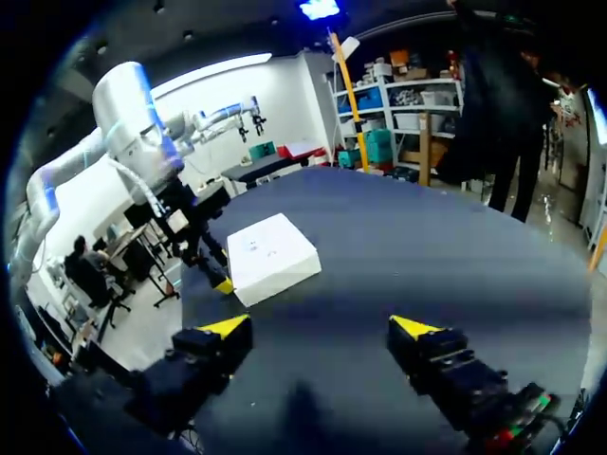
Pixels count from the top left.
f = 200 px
**Question:** Depth to the box at <272, 255>, please.
**Answer:** 0.325 m.

**Question:** What is the depth value of the surface at <447, 300>?
**Answer:** 0.221 m.

**Question:** Compute the depth of the surface at <290, 193> in camera coordinates.
**Answer:** 0.711 m.

